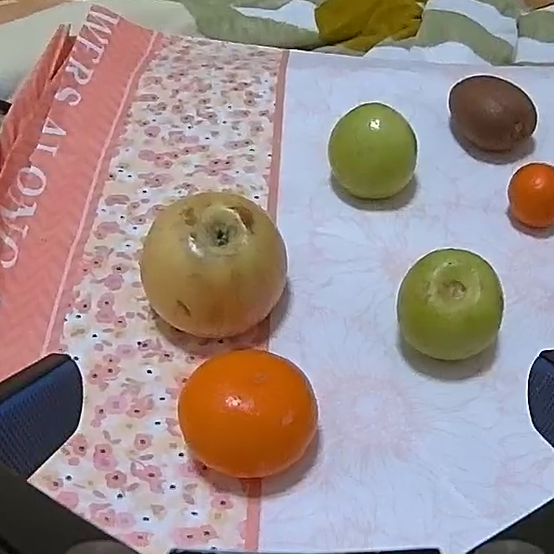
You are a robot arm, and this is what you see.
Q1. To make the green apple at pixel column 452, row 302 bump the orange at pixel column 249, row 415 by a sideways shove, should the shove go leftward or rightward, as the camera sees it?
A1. Leftward

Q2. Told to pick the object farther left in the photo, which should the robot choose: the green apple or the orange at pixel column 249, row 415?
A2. The orange

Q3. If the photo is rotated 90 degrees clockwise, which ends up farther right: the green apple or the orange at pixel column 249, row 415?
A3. The green apple

